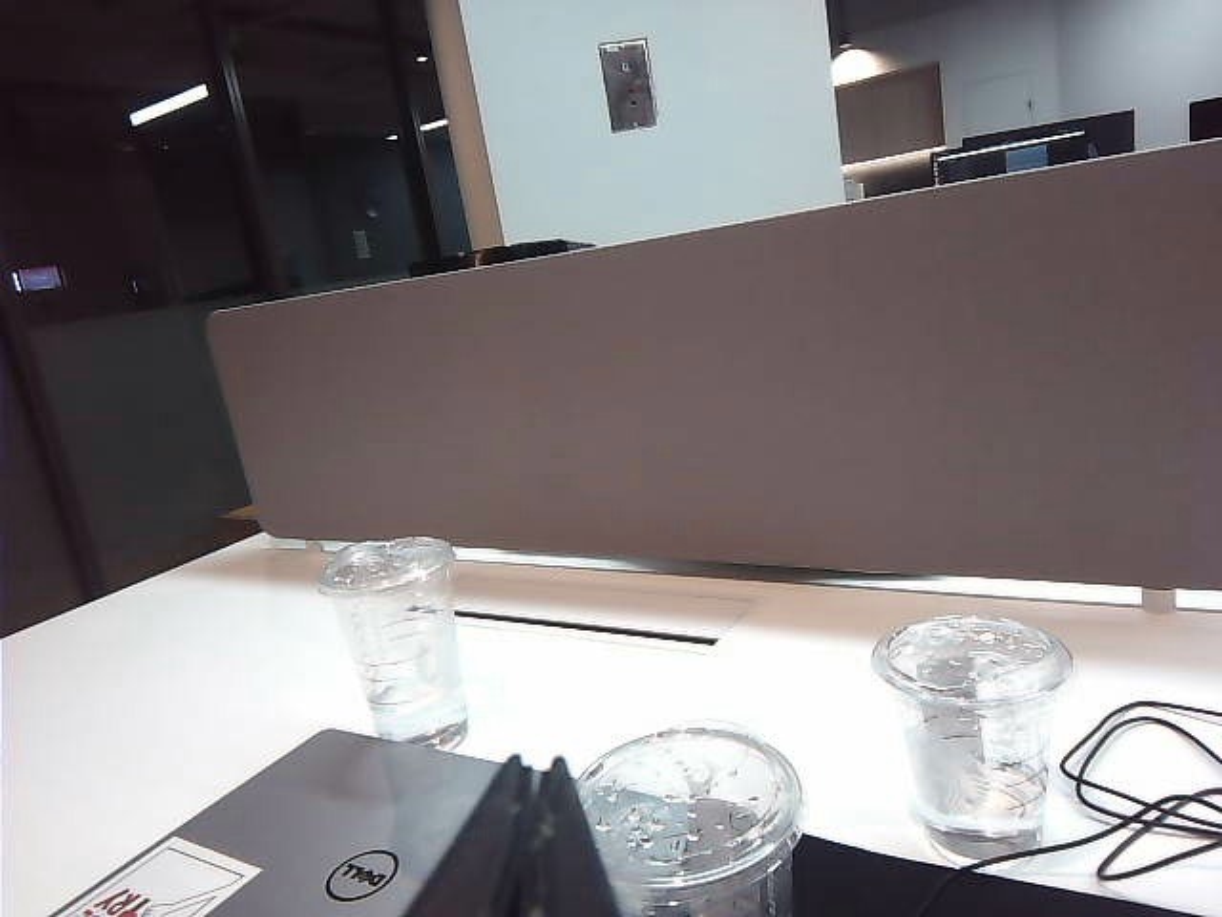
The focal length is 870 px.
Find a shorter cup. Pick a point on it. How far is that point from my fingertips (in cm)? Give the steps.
Where the fingertips would meet: pixel (540, 794), depth: about 9.6 cm
Shorter cup: pixel (972, 726), depth: about 41.4 cm
Ahead = object depth - fingertip depth = 41.4 - 9.6 = 31.8 cm
Right of the fingertips: about 17.5 cm
Down from the fingertips: about 9.1 cm
Distance = sqrt(ahead^2 + right^2 + down^2) = sqrt(31.8^2 + 17.5^2 + 9.1^2) = 37.4 cm
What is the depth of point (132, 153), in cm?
341.3
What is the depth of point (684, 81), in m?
2.346
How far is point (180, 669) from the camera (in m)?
0.875
